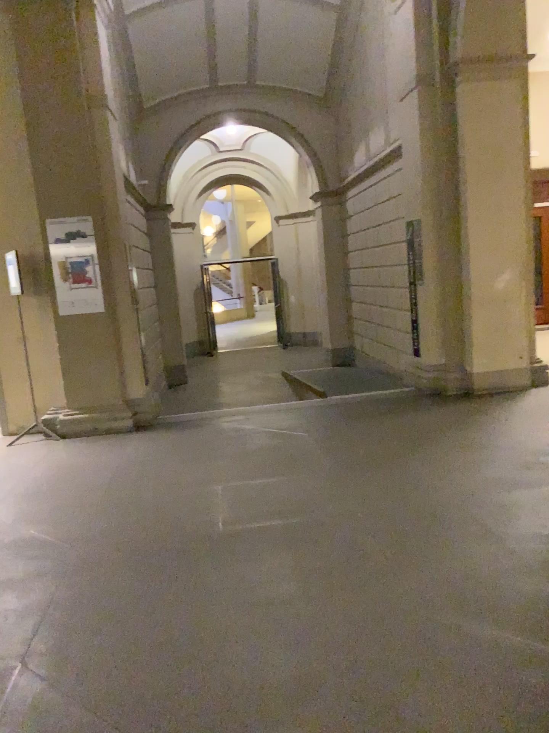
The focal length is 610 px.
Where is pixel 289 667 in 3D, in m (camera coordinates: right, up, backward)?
(0.06, -1.12, -2.20)

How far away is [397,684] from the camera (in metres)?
2.06

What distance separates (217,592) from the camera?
2752 mm

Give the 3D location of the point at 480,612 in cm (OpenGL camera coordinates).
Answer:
(83, -101, -242)

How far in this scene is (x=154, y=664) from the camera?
2285 mm

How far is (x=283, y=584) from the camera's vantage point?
9.11ft

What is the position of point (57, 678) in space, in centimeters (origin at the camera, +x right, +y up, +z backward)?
(-80, -118, -225)

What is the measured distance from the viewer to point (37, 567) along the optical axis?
3.15 metres

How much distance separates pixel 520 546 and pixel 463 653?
35.0 inches

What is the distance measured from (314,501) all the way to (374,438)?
1.33 meters

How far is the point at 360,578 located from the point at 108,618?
1121mm

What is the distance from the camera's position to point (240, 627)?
2475 mm

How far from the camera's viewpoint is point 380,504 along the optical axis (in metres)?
3.59

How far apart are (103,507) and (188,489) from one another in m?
0.56

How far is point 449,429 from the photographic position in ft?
16.3

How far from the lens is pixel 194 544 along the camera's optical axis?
3260mm
